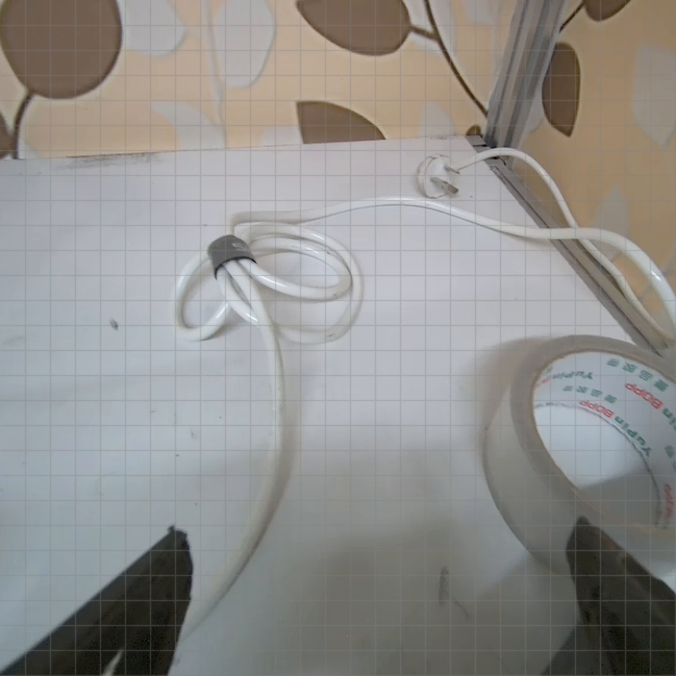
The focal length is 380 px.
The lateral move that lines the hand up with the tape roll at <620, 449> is 126 mm to the right.
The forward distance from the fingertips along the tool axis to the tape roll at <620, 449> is 94 mm.
